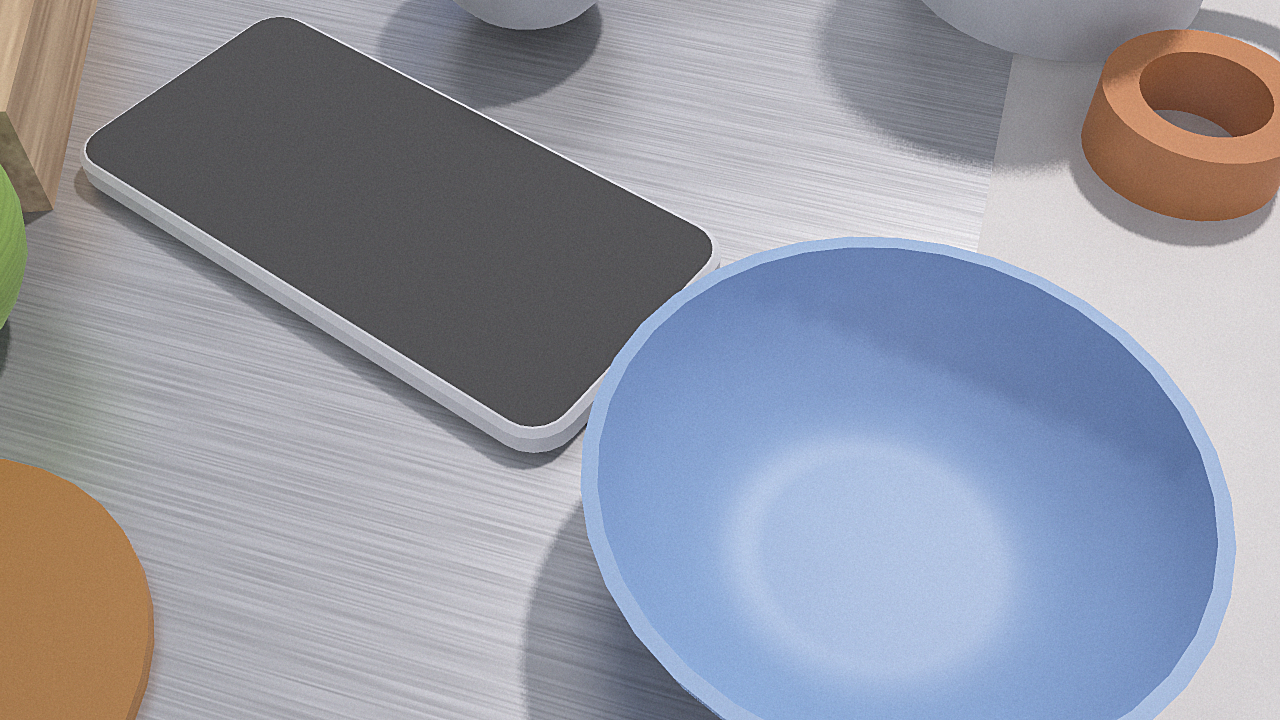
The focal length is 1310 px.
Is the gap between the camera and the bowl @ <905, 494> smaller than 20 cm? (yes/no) no
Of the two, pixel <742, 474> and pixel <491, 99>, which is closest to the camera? pixel <742, 474>
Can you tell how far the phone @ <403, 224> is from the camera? 30.4 cm
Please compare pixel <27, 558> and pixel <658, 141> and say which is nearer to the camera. pixel <27, 558>
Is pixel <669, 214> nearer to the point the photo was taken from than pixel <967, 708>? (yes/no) no
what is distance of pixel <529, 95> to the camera 34.5 cm
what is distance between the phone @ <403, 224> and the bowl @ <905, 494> 13.0 cm
